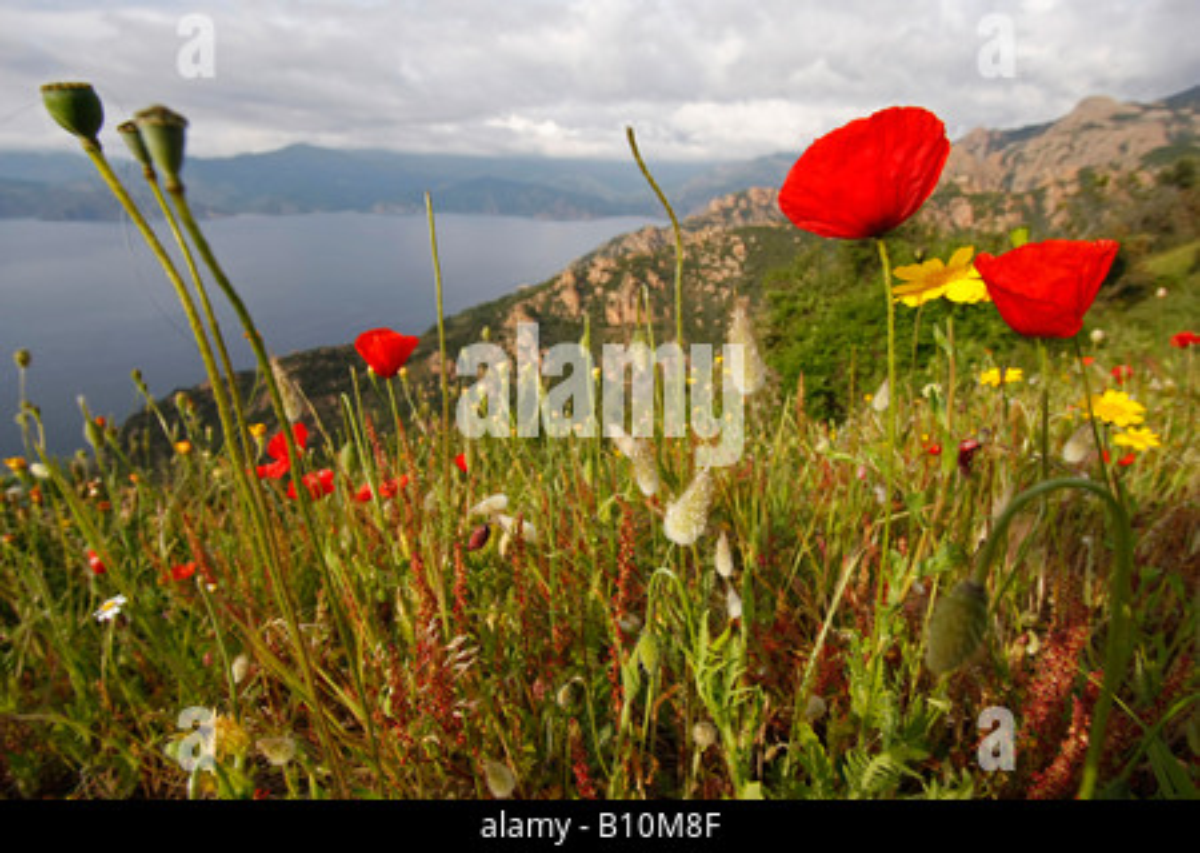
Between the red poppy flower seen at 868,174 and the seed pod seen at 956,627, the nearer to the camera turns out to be the seed pod.
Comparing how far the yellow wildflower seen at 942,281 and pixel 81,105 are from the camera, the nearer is pixel 81,105.
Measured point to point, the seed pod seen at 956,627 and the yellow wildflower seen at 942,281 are 22 centimetres apart.
